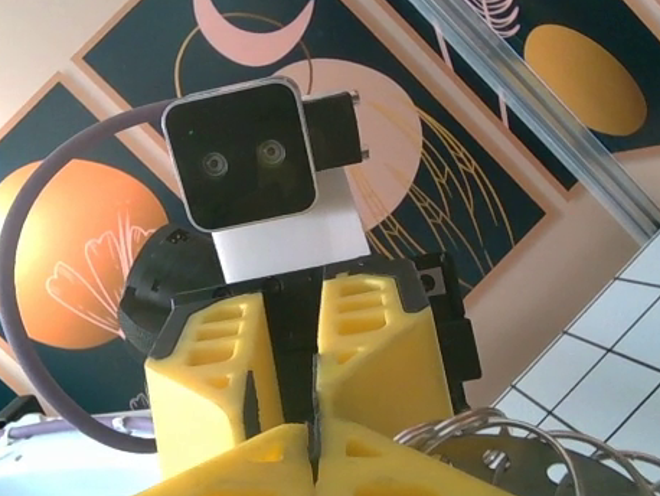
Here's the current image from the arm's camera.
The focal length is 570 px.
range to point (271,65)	0.775 meters
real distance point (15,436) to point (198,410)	0.332 meters
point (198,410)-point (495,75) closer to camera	Point (198,410)
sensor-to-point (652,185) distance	0.776 meters
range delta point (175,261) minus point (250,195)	0.087 meters
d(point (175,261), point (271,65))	0.570 meters
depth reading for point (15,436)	0.369 meters
